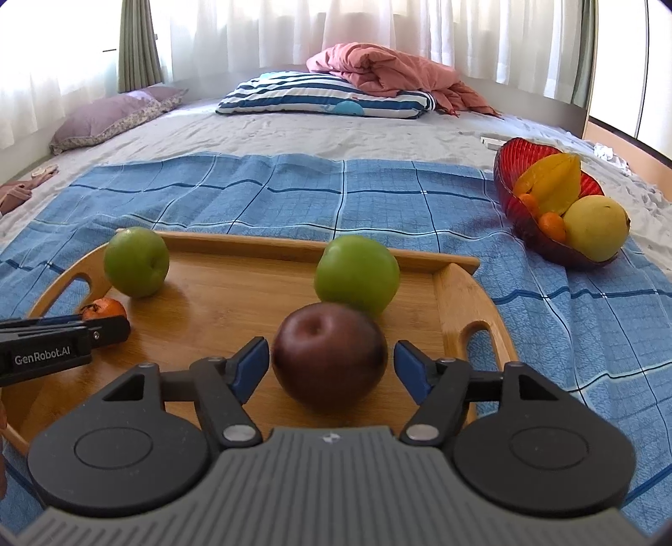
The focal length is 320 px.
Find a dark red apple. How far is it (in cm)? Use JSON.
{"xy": [330, 355], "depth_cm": 15.2}
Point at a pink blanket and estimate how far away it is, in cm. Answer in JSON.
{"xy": [390, 69], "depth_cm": 80.1}
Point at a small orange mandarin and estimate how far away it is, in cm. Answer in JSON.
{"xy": [103, 310], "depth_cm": 18.2}
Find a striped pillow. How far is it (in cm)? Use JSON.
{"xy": [323, 98], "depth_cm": 84.2}
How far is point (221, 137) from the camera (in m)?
0.671
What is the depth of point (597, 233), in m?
0.250
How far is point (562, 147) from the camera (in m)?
0.742
